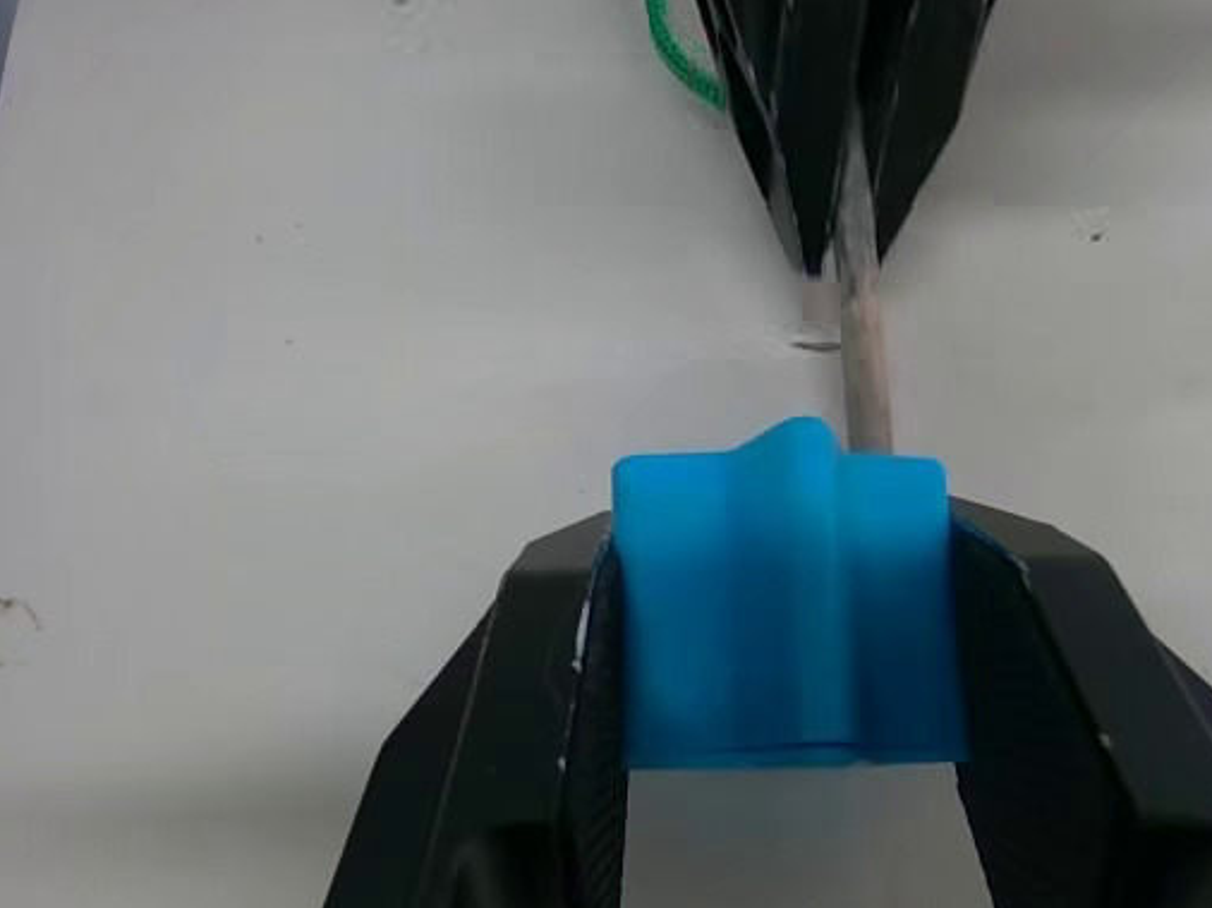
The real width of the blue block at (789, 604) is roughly 0.029 m.
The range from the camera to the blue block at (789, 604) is 0.080 m.
